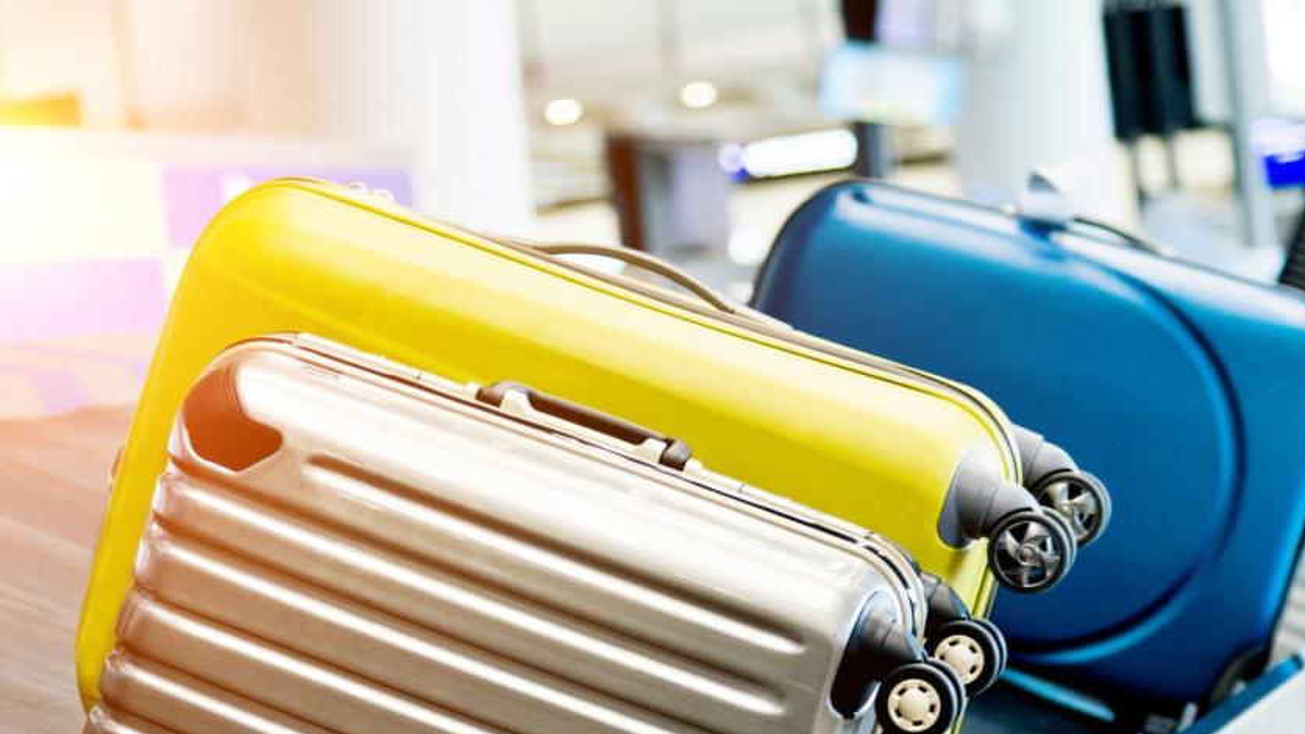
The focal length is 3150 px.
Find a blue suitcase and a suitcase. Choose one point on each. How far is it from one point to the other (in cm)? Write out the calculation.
Blue suitcase: pixel (1104, 392), depth ≈ 296.4 cm
Suitcase: pixel (612, 367), depth ≈ 218.5 cm
Gap in the image plane ≈ 44.1 cm
Depth gap = 296.4 - 218.5 = 77.9 cm
Straight-line distance = √(gap in the image plane² + depth gap²) = √(44.1² + 77.9²) = 89.5 cm
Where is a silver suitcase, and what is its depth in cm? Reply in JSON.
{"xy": [508, 680], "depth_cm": 191.4}
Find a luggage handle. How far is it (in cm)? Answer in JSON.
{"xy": [629, 261], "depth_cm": 232.9}
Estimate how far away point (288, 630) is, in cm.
195.1
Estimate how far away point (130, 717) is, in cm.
201.5
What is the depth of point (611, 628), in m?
1.900
